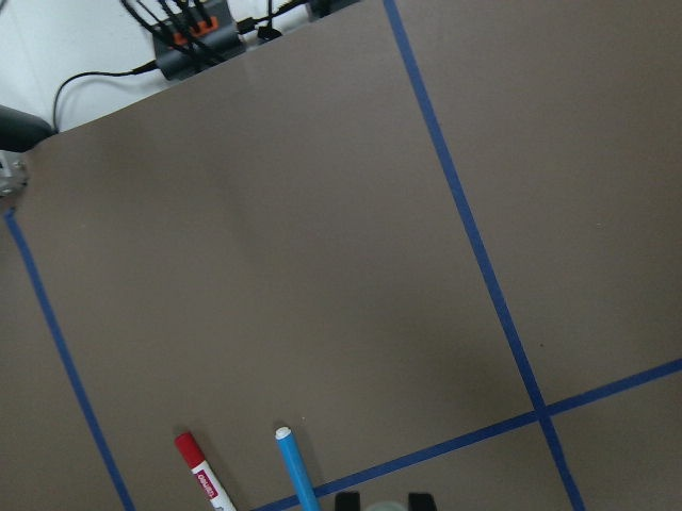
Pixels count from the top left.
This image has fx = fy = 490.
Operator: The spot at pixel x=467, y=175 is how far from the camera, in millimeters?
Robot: 429 mm.
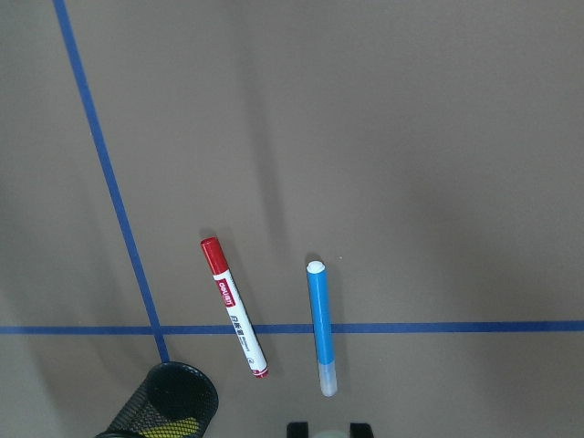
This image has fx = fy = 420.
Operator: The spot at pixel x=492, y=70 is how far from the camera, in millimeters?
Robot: 286 mm.
